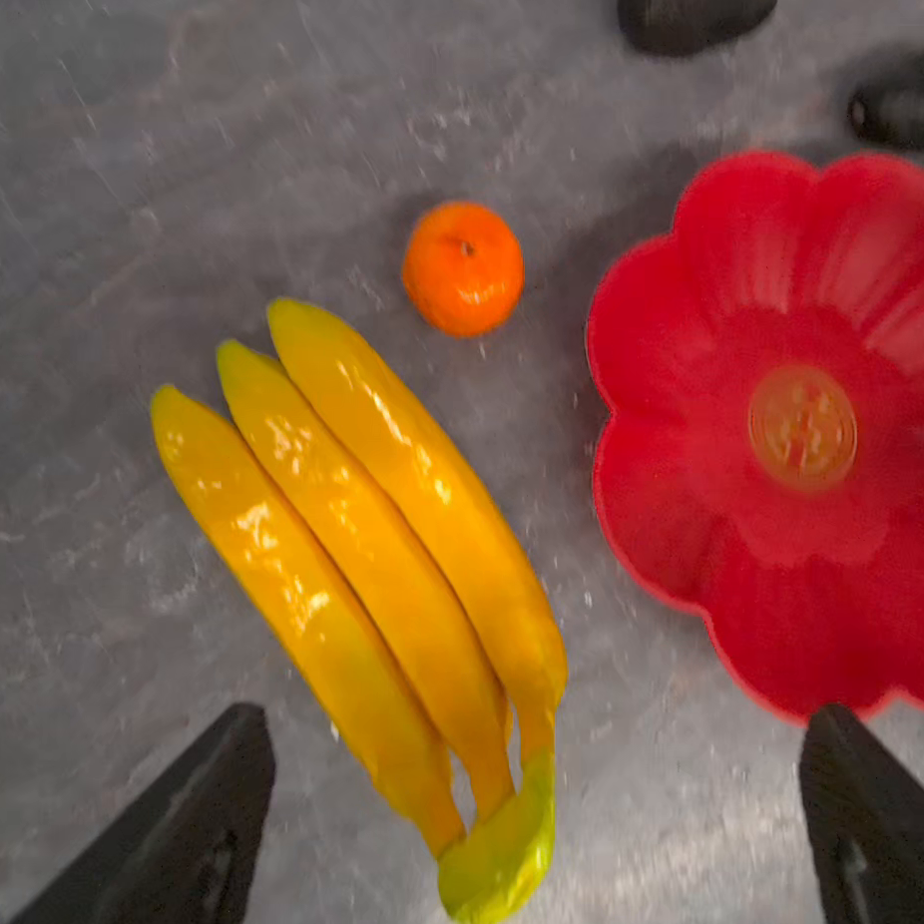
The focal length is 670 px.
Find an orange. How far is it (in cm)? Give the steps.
Position in the image: (460, 257)
Endpoints: (442, 331), (486, 208)
Apparent span = √((486 - 442)² + (331 - 208)²) = 131 px
Real span ≈ 6.0 cm
Depth = focal length × real span / apparent span = 670 × 6.0 / 131 = 30.7 cm
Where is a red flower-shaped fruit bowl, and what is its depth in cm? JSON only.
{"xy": [852, 470], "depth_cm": 35.6}
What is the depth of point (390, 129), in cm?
37.9
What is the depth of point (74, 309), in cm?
33.6
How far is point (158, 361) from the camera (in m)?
0.334
